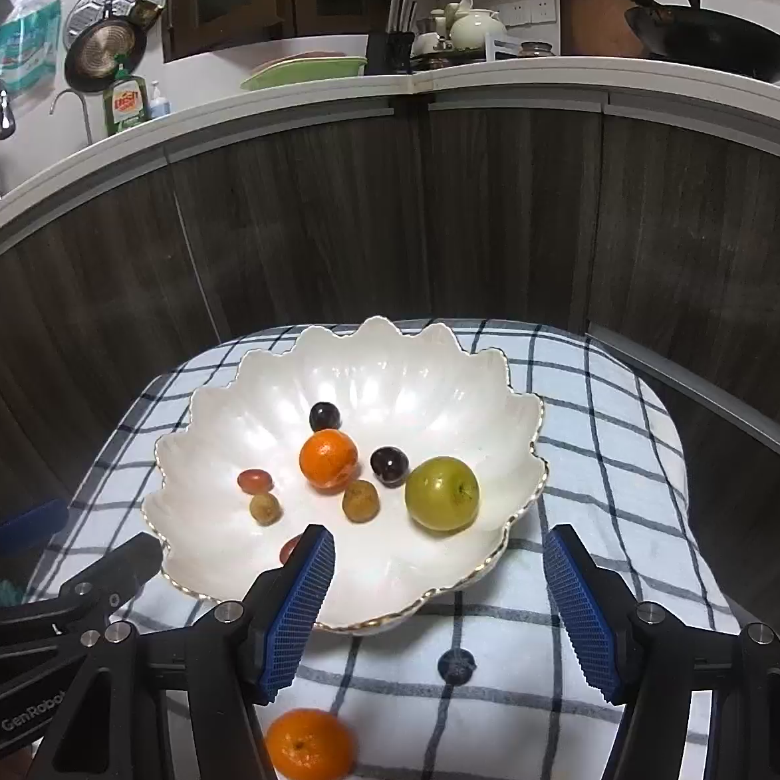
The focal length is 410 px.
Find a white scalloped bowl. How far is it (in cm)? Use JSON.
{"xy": [419, 395], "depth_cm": 35.5}
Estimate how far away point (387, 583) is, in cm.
24.2
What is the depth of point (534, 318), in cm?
66.4
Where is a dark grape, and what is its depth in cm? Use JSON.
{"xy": [386, 461], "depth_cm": 29.5}
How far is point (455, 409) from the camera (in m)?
0.338
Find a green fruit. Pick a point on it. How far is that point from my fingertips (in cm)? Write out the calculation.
Where the fingertips would meet: at (442, 532), depth ≈ 12.9 cm
Green fruit: at (441, 495), depth ≈ 24.6 cm
Ahead = object depth - fingertip depth = 24.6 - 12.9 = 11.7 cm
Right of the fingertips ≈ 0.1 cm
Down from the fingertips ≈ 0.9 cm
Straight-line distance = sqrt(ahead^2 + right^2 + down^2) = sqrt(11.7^2 + 0.1^2 + 0.9^2) = 11.7 cm
